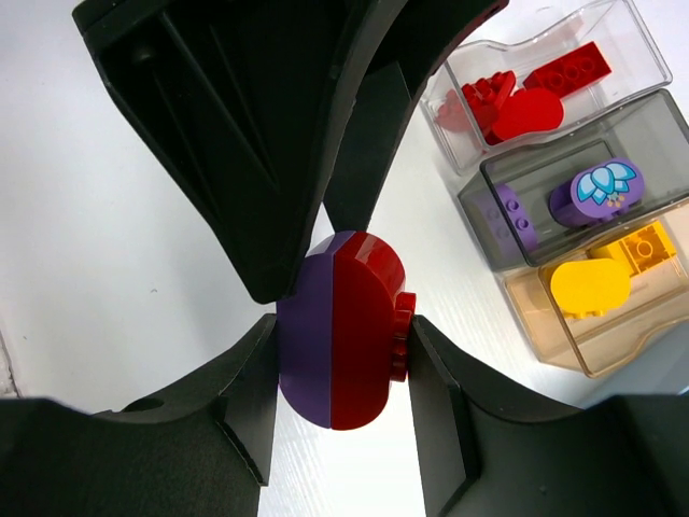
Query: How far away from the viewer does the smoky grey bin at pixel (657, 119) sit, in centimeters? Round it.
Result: 32 centimeters
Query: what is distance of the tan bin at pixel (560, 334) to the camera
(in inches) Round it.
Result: 11 inches
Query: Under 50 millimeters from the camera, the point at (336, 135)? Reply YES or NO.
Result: NO
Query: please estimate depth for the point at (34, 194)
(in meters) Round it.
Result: 0.32 meters
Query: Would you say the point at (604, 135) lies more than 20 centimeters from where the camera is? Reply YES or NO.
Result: YES
